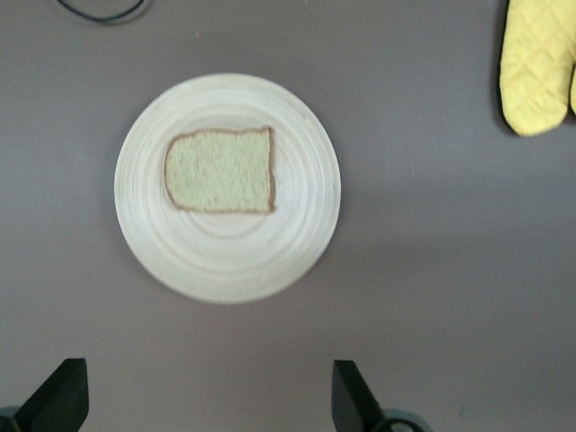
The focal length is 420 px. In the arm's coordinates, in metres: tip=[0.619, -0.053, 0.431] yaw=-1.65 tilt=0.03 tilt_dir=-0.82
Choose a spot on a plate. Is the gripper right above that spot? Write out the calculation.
Plate: at (222, 261)
Spot straight below the gripper: (223, 251)
Error right in the image ~ -0.001 m
Error up in the image ~ -0.013 m
Image right, in the arm's axes = (cos(yaw), sin(yaw)) = (cos(-1.65), sin(-1.65)) = (-0.079, -0.997)
Image up, in the arm's axes = (-sin(yaw), cos(yaw)) = (0.997, -0.079)
Move = error right * image right + error up * image up = -0.001 * (-0.079, -0.997) + (-0.013) * (0.997, -0.079) = (-0.013, 0.002) m
Goal = tip + move = (0.619, -0.053) + (-0.013, 0.002) = (0.606, -0.051) m
Distance to move = sqrt((-0.013)**2 + 0.002**2) = 0.013 m
Lined up (within 0.02 m)? 0.013 < 0.02, so yes
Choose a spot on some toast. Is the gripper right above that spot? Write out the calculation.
Toast: at (220, 168)
Spot straight below the gripper: (223, 251)
Error right in the image ~ -0.001 m
Error up in the image ~ 0.115 m
Image right, in the arm's axes = (cos(yaw), sin(yaw)) = (cos(-1.65), sin(-1.65)) = (-0.079, -0.997)
Image up, in the arm's axes = (-sin(yaw), cos(yaw)) = (0.997, -0.079)
Move = error right * image right + error up * image up = -0.001 * (-0.079, -0.997) + 0.115 * (0.997, -0.079) = (0.115, -0.008) m
Goal = tip + move = (0.619, -0.053) + (0.115, -0.008) = (0.734, -0.061) m
Distance to move = sqrt(0.115**2 + (-0.008)**2) = 0.115 m
Lined up (within 0.02 m)? 0.115 >= 0.02, so no
